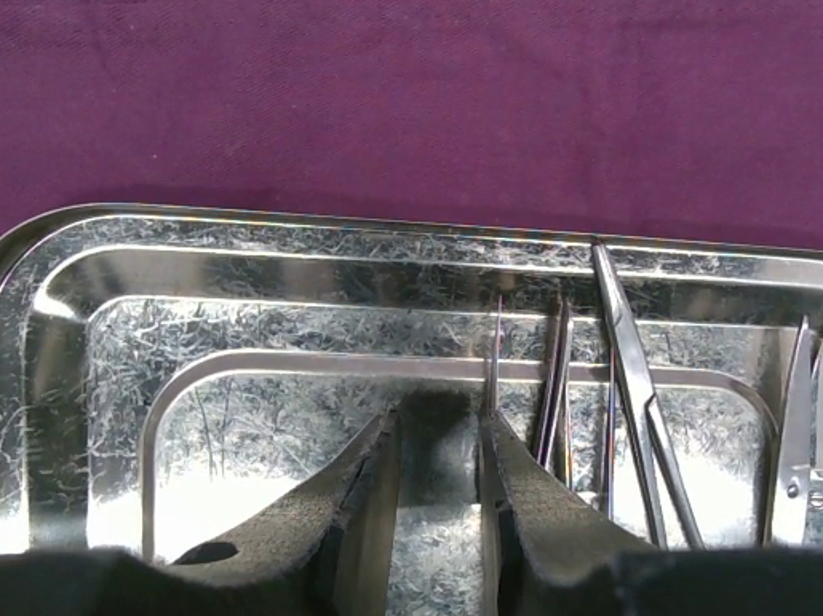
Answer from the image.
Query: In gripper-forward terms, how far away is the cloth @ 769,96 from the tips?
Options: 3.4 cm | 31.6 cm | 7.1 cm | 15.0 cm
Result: 7.1 cm
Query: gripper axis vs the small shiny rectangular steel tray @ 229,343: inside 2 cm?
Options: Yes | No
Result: No
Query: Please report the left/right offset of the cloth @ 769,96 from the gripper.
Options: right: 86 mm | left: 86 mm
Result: right: 86 mm
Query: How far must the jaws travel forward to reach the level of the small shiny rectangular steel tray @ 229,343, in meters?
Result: 0.020 m.
